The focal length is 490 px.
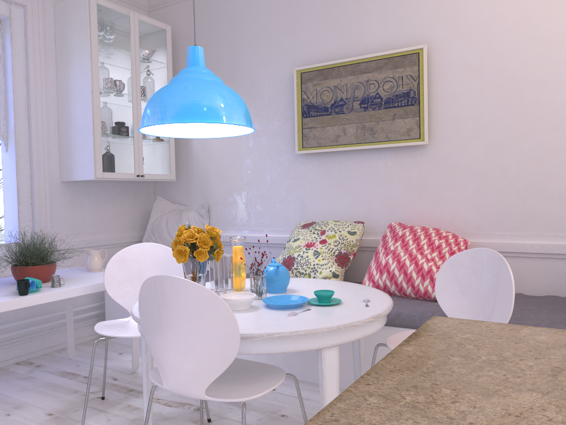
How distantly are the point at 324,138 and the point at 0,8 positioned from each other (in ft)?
7.86

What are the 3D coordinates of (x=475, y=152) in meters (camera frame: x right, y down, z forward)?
(1.19, -0.37, 3.04)

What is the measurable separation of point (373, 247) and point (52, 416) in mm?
2159

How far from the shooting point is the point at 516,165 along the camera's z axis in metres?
2.92

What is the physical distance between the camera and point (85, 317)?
3.88 metres

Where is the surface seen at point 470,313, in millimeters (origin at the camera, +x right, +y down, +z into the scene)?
(823, 442, 2150)

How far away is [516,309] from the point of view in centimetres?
251

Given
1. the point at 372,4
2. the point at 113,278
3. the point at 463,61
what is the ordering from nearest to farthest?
the point at 113,278 → the point at 463,61 → the point at 372,4

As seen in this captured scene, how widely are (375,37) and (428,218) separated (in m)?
1.28

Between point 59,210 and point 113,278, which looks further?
point 59,210

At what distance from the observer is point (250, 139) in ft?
12.8

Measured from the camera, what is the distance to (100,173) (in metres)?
3.52

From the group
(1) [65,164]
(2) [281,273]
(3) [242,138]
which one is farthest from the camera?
(3) [242,138]

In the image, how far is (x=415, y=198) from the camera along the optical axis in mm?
3241

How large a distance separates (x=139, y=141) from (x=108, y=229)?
80 cm

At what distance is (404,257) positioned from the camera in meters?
2.83

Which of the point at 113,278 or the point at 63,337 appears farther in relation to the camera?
the point at 63,337

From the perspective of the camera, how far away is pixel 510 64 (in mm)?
2914

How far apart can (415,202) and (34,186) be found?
2677 millimetres

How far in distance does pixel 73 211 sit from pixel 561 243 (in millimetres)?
3360

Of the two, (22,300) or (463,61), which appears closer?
(22,300)

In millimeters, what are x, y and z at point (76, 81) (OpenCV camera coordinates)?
(-1498, -950, 3548)

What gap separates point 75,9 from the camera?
3.52 m
